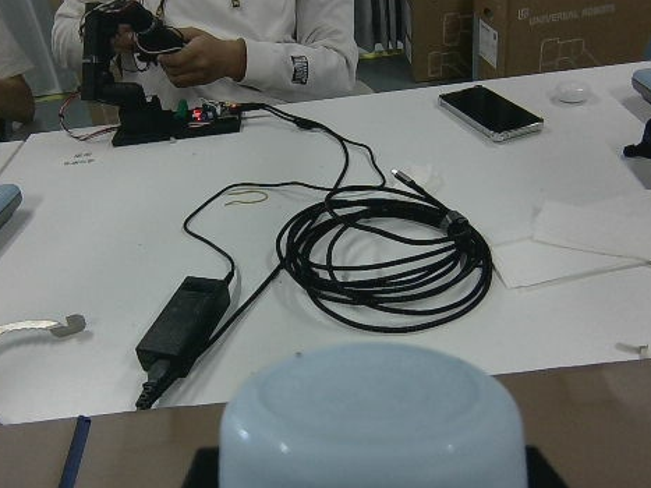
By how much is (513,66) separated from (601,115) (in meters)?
1.646

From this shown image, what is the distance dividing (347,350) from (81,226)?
0.737m

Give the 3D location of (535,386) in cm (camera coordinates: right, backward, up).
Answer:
(14.0, -43.2, -9.5)

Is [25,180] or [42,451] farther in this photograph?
[25,180]

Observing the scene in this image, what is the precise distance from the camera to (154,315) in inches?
25.67

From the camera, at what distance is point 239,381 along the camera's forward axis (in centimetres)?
56.8

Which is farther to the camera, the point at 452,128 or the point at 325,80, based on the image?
the point at 325,80

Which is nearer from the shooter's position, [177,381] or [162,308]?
[177,381]

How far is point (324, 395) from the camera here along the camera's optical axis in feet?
0.396

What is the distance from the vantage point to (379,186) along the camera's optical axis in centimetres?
78.9

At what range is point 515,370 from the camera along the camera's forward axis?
1.796 ft

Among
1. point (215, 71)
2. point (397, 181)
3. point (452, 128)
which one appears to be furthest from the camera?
point (215, 71)

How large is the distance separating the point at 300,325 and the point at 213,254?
16.4 cm

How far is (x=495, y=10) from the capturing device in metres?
2.427

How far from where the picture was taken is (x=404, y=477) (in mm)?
102

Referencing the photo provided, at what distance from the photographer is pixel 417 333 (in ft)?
1.950

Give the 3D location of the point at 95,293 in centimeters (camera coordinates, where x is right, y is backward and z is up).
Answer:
(-24.6, -69.2, -5.3)

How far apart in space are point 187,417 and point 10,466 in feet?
0.387

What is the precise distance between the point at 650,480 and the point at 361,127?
26.34 inches

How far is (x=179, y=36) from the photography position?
110.6 centimetres

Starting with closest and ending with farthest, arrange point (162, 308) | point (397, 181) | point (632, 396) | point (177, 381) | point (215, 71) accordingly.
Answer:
1. point (632, 396)
2. point (177, 381)
3. point (162, 308)
4. point (397, 181)
5. point (215, 71)

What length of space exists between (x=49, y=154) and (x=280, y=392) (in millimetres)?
977

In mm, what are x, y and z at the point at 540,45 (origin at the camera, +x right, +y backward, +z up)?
(793, -2405, 734)
